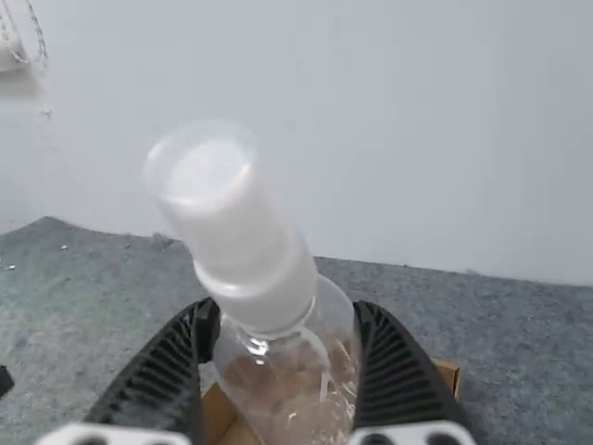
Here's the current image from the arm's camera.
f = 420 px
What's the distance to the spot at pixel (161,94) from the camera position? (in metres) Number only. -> 0.482
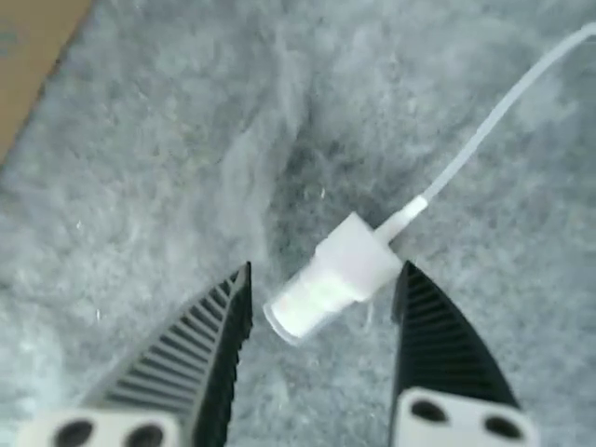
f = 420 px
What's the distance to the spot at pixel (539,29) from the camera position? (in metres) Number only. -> 0.133
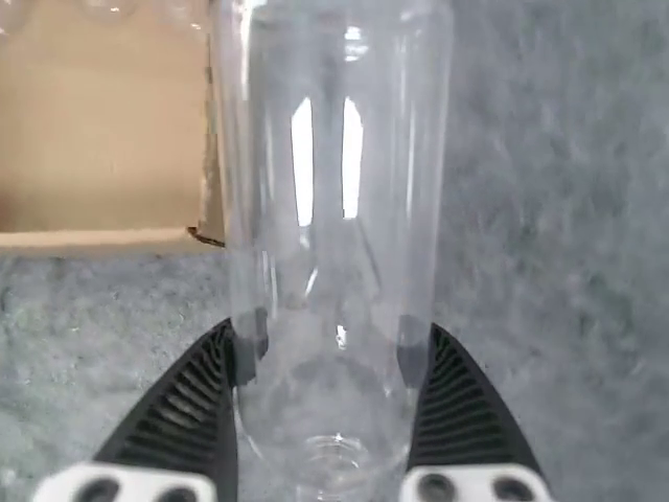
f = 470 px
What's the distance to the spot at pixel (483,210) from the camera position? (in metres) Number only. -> 0.192
